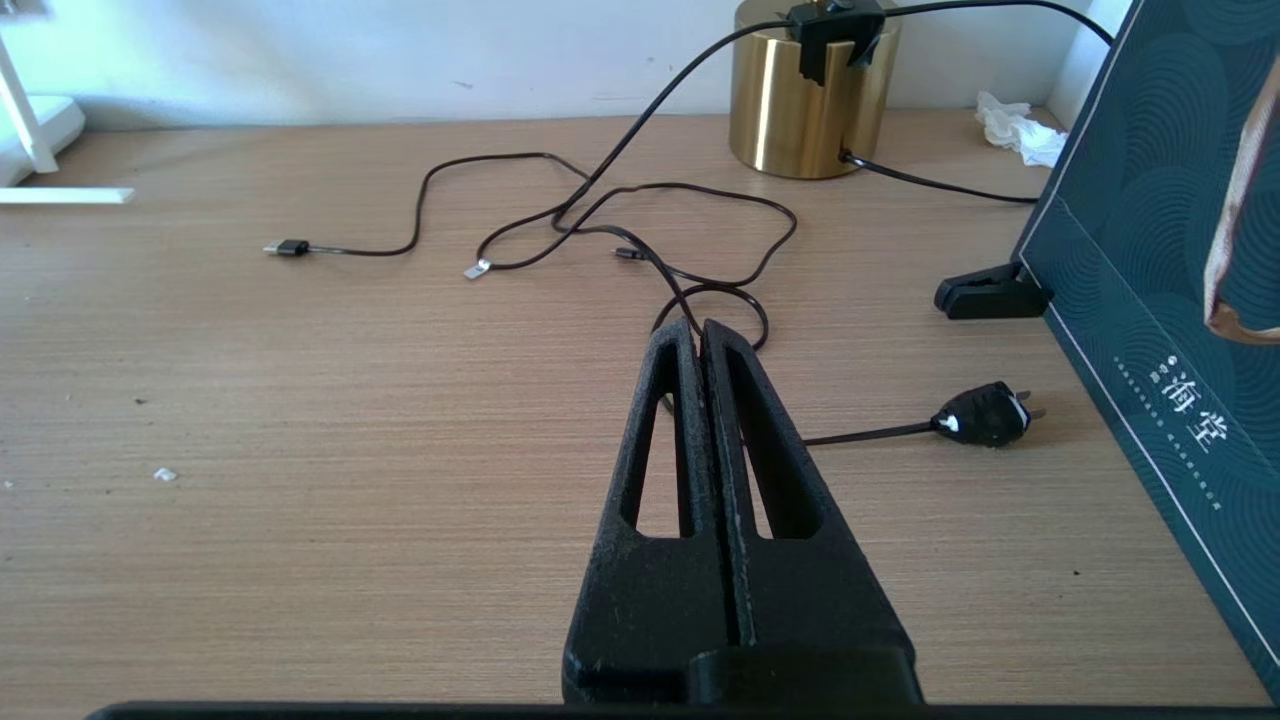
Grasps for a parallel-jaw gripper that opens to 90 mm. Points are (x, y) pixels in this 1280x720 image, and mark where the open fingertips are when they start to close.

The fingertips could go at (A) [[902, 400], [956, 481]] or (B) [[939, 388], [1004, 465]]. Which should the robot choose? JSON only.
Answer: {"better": "B", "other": "slips"}

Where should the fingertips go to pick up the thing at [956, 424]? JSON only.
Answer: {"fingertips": [[951, 386], [1008, 462]]}

